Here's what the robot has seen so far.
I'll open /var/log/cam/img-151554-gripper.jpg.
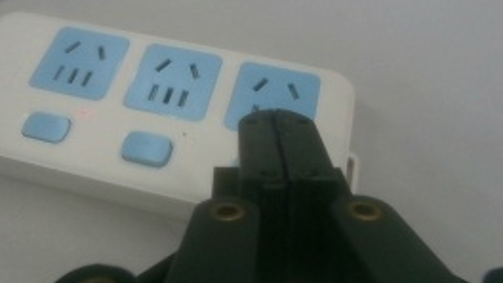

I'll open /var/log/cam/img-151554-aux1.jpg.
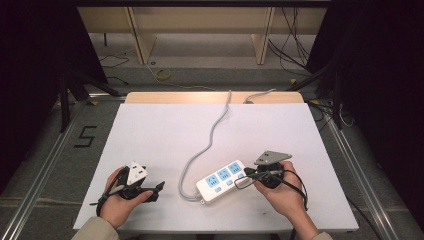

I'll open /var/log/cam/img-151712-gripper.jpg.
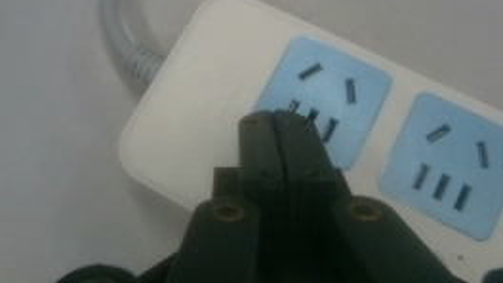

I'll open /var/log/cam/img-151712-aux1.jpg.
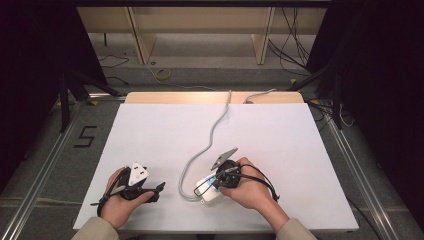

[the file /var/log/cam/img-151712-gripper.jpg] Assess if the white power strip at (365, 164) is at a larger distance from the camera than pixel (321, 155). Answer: Yes
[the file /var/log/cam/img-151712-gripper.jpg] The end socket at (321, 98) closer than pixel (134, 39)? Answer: Yes
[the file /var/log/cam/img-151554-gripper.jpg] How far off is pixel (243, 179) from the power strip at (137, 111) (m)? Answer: 0.09
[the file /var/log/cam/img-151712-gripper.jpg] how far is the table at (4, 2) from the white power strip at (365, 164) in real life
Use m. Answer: 0.16
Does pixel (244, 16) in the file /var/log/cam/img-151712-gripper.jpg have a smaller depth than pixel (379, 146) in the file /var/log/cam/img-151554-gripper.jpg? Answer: Yes
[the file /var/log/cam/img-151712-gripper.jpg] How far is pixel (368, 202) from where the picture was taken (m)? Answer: 0.08
